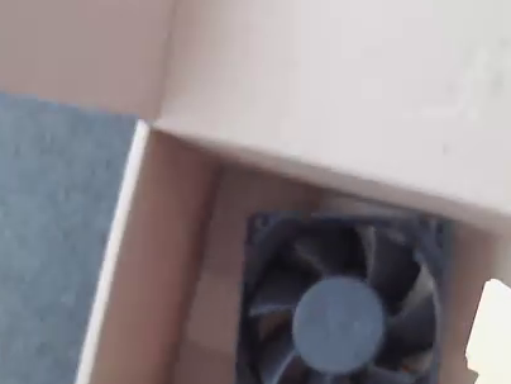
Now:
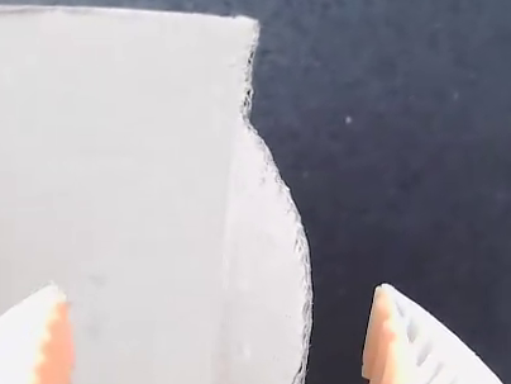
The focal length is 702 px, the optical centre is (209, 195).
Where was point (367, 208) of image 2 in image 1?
out of view
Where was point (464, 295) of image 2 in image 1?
out of view
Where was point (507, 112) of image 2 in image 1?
out of view
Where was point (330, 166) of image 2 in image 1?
out of view
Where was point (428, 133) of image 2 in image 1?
out of view
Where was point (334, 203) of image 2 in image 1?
out of view
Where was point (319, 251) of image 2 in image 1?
out of view
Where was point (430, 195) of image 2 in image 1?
out of view
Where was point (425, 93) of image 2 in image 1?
out of view
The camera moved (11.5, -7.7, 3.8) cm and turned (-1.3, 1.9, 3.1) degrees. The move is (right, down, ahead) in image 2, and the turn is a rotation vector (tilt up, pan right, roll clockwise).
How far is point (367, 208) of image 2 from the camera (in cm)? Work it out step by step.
Match in image 1: out of view, so can't triangulate
Estimated depth ≈ 27.0 cm
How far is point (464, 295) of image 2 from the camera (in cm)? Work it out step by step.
Match in image 1: out of view, so can't triangulate
Estimated depth ≈ 25.3 cm
